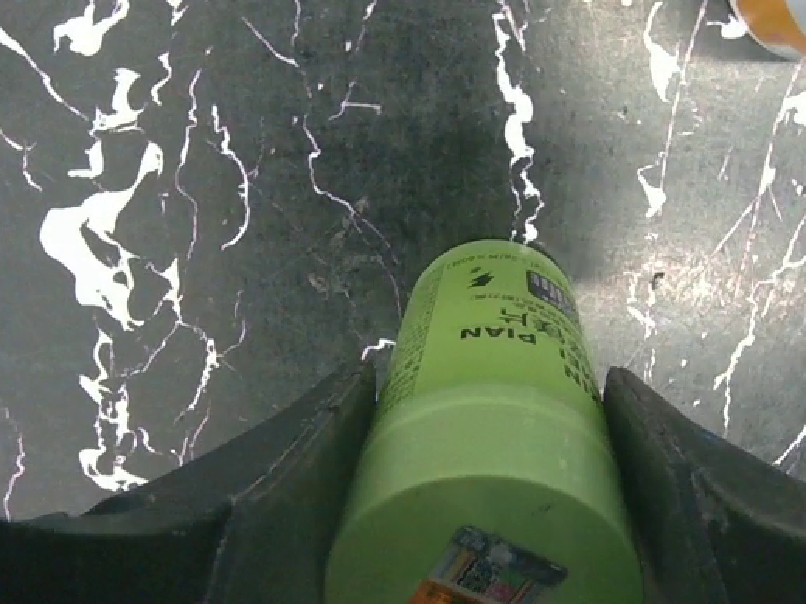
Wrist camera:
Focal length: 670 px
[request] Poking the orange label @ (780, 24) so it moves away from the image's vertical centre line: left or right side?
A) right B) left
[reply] B
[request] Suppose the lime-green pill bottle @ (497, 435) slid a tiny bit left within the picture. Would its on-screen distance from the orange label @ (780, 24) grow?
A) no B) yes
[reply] B
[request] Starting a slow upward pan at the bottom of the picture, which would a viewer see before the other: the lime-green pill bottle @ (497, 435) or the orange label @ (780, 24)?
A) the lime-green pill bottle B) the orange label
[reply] A
